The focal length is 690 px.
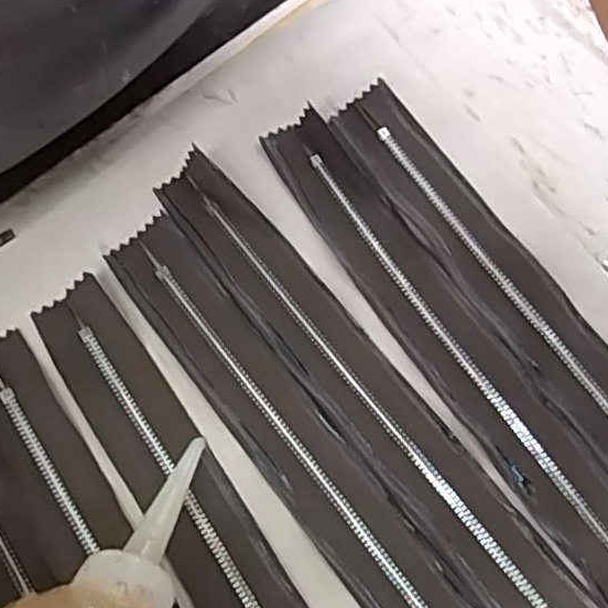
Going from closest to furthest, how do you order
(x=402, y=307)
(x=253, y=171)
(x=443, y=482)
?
(x=443, y=482), (x=402, y=307), (x=253, y=171)

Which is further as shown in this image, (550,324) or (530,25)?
(530,25)

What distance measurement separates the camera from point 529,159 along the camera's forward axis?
29.6 centimetres

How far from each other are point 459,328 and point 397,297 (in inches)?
1.11

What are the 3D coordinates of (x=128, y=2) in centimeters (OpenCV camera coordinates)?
(-6.9, -11.9, 28.6)

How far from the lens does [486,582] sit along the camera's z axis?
0.235 meters

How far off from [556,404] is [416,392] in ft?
0.177

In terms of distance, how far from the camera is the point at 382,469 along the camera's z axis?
0.254 metres

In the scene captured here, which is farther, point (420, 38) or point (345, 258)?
point (420, 38)

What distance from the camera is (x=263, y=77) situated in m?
0.321

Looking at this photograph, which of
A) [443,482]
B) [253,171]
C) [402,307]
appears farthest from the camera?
[253,171]

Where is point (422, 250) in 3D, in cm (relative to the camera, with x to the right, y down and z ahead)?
(4.9, -2.2, 28.3)

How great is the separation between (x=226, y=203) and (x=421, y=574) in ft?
0.547

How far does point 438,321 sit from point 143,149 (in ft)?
0.492

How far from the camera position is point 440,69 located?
0.313 m

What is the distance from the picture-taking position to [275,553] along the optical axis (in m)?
0.247

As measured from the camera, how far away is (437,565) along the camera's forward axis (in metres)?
0.239

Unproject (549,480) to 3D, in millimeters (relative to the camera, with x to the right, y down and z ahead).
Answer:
(91, 66, 246)

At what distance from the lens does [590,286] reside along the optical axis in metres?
0.269

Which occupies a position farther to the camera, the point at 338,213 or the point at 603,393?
the point at 338,213

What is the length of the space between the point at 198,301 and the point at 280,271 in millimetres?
35

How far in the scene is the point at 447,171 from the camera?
11.60 inches

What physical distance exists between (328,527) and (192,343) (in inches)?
3.54
